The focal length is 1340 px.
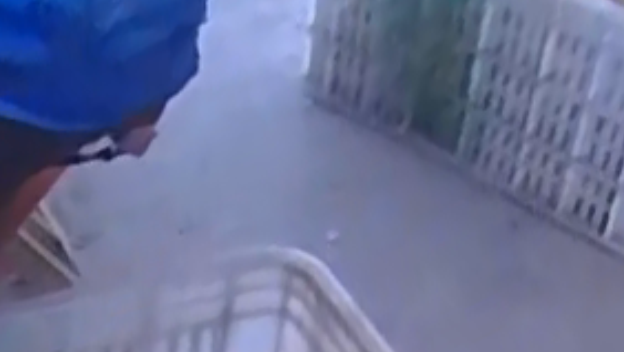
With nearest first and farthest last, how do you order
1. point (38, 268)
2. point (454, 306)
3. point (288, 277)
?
point (288, 277) < point (38, 268) < point (454, 306)

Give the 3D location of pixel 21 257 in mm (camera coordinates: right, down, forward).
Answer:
(-295, 83, 1359)

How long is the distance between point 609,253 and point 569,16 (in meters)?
0.310

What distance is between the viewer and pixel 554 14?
1.426m

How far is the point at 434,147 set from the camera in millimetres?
1605

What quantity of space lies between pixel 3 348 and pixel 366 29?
32.38 inches

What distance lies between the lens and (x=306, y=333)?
967 mm

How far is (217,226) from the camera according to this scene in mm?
1628

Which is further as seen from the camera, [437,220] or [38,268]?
[437,220]

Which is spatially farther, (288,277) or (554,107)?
(554,107)

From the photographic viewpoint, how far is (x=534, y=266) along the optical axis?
5.157 feet

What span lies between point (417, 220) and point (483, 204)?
81 millimetres

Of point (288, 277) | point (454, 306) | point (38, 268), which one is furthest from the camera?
point (454, 306)

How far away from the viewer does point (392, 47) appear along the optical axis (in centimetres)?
160.9

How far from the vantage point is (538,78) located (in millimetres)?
1474

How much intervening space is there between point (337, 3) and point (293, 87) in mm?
334

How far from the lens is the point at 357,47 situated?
5.375 ft

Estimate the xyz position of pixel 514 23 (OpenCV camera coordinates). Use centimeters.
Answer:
(22.2, -16.7, 146.1)

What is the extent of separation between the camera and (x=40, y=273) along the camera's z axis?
1415 mm

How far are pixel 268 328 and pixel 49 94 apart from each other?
24.9 centimetres

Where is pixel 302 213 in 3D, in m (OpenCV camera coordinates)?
(-0.012, 0.045, 1.611)

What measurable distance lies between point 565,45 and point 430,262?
12.06 inches
